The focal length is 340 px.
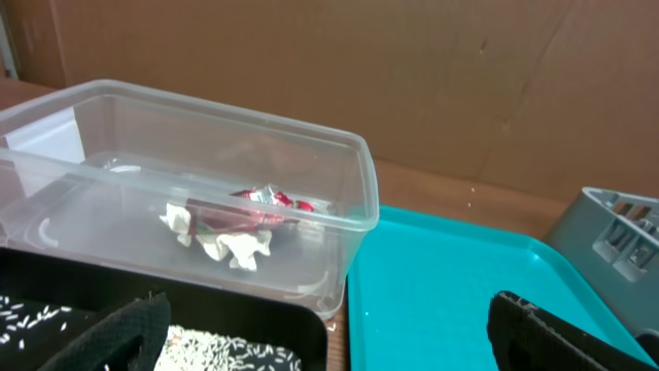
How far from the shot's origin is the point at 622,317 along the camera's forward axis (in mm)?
373

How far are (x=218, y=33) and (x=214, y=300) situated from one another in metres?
0.459

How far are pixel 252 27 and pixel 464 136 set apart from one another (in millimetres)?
411

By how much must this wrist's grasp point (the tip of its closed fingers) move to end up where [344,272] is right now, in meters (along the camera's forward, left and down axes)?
(0.197, -0.012, 0.042)

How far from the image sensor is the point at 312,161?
1.362 feet

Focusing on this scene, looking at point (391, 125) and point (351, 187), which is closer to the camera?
point (351, 187)

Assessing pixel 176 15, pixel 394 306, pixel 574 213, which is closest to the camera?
pixel 394 306

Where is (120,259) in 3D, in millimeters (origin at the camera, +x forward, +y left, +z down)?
(289, 183, 64)

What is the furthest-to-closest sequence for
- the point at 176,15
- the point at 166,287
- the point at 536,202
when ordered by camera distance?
the point at 536,202 → the point at 176,15 → the point at 166,287

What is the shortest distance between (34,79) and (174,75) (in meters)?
0.269

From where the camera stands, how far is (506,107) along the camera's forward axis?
0.576 m

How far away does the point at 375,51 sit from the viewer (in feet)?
1.777

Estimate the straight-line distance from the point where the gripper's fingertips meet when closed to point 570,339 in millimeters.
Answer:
57

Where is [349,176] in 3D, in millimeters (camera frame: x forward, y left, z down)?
(397, -22, -11)

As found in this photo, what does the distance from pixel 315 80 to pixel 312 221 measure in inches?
15.09

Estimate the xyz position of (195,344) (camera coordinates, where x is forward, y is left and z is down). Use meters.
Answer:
(0.245, 0.100, 0.117)

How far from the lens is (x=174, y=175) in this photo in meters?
0.422

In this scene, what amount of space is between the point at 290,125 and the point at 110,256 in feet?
0.729

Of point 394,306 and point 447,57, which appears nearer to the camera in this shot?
point 394,306

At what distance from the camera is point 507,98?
568 millimetres

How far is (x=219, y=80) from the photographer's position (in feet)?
1.909

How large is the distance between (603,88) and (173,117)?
2.187 ft

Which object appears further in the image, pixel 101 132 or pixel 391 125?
pixel 391 125

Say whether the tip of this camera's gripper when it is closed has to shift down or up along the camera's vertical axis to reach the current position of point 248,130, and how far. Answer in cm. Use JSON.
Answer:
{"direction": "up", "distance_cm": 10.0}

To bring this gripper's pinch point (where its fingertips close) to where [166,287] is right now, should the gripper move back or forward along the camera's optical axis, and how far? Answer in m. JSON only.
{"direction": "forward", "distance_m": 0.145}

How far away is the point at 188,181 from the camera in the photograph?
41.7cm

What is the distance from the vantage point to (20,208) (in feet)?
0.869
